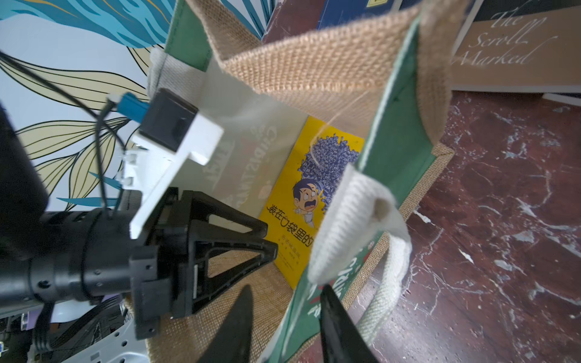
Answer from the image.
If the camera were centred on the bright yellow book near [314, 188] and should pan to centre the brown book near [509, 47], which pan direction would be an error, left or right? left
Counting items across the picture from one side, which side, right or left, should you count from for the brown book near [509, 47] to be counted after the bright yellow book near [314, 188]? left
